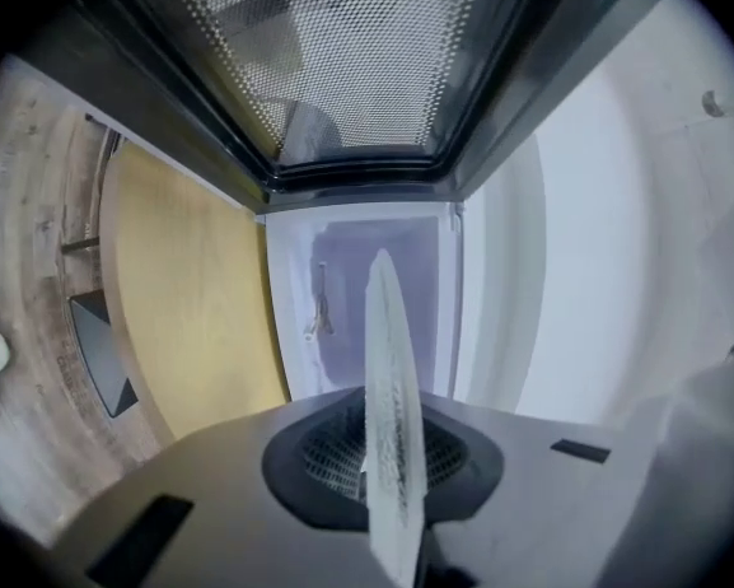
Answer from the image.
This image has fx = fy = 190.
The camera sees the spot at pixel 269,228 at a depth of 0.213 metres.
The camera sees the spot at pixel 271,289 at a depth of 0.227 metres.
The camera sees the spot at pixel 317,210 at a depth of 0.202 metres.
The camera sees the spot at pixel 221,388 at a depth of 0.154 metres.
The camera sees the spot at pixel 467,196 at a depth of 0.171 metres.
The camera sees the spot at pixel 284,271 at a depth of 0.222 metres.
